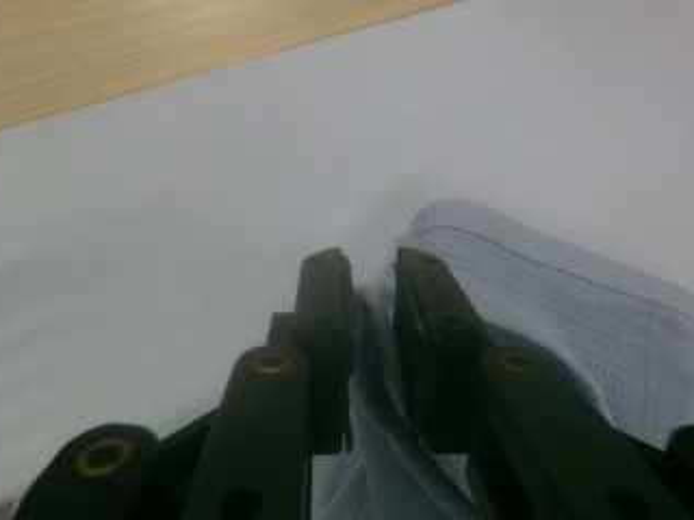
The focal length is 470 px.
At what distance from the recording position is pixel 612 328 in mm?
185

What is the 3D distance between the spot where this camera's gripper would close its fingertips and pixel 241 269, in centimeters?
8.8

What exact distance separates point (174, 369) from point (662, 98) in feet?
0.98

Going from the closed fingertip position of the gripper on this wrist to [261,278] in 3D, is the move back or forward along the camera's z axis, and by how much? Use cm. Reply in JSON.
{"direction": "forward", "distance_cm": 7.6}

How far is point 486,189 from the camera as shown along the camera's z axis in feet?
0.75

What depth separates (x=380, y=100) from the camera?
0.747 feet

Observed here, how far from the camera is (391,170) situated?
0.717 feet

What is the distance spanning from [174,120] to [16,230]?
0.08 meters

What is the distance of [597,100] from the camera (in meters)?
0.26

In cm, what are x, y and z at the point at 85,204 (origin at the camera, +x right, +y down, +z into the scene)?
(-10.3, -2.2, 17.9)

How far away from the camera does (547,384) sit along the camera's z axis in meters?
0.07

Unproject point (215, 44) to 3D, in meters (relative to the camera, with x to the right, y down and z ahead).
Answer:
(-0.067, -0.110, 0.236)

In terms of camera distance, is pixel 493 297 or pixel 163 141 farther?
pixel 163 141

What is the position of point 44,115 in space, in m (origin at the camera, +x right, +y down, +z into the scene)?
(-0.136, -0.065, 0.204)

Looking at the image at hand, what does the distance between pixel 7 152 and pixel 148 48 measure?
87mm

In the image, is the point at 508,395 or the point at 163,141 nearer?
the point at 508,395

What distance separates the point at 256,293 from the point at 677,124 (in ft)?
0.84

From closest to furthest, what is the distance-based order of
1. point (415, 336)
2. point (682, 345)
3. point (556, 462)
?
point (556, 462) < point (415, 336) < point (682, 345)

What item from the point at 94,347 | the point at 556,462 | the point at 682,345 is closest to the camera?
the point at 556,462

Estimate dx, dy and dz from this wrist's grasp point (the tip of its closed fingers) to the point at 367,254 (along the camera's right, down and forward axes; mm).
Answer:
(5, -10, 90)

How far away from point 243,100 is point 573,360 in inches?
6.82

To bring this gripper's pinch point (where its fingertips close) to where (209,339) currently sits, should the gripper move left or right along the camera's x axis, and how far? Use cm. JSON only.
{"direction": "left", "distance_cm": 5.7}

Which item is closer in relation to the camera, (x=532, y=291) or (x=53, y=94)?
(x=532, y=291)

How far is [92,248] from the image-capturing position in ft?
0.58

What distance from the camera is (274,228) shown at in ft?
0.65

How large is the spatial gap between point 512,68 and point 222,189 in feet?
0.55

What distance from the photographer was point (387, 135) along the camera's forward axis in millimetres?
223
